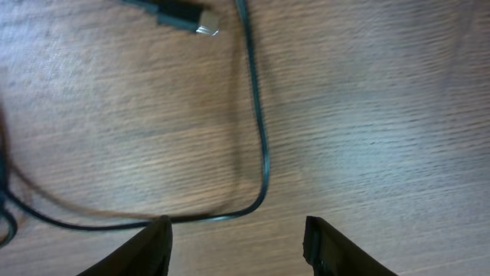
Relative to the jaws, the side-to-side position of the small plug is 22 mm to the left.
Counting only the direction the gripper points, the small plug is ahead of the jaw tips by 34 mm.
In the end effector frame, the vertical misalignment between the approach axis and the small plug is 74 mm up.
